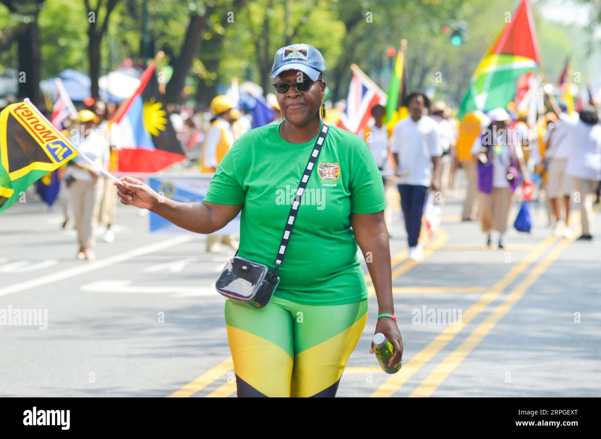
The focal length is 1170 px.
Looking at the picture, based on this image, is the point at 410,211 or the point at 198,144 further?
the point at 198,144

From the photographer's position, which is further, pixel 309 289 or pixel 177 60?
pixel 177 60

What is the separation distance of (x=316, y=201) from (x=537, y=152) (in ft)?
53.6

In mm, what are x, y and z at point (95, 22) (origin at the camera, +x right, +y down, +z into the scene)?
(-4529, -4360, 25922)

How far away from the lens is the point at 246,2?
3170 centimetres

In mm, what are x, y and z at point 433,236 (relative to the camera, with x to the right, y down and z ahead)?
(1816, 233, 15977)

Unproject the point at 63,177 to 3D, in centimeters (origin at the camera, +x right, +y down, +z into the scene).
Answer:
(-326, -57, 1612)

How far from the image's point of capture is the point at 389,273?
4.38 metres

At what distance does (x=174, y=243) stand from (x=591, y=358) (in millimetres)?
8515

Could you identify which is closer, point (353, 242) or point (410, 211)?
point (353, 242)

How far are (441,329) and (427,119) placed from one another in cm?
511

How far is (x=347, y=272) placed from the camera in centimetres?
433

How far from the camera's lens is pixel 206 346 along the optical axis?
27.6 feet

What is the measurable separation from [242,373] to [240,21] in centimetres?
4106

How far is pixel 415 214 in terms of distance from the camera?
1369 cm

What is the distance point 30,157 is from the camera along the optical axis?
4.81m

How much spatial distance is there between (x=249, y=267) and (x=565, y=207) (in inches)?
518

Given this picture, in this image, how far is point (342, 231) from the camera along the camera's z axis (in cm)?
431

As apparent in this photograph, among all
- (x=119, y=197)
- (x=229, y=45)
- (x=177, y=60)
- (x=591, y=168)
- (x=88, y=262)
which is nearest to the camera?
(x=119, y=197)

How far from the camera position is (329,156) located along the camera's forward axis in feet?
14.0

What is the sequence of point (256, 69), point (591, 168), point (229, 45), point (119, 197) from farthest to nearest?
point (256, 69)
point (229, 45)
point (591, 168)
point (119, 197)

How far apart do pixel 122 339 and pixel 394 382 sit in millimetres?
2327

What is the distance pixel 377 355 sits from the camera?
4305 millimetres
